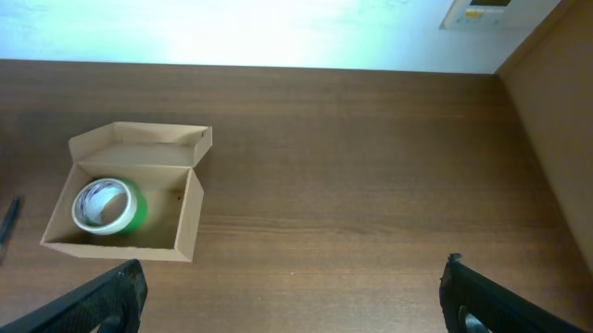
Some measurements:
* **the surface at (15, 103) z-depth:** 25.5 inches
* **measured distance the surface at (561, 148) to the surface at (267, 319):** 27.0 inches
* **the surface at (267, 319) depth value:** 19.1 inches
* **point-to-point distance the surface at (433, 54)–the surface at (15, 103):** 37.6 inches
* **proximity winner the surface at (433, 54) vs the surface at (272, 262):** the surface at (272, 262)
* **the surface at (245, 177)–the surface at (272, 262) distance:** 6.9 inches
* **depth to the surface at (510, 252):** 22.4 inches
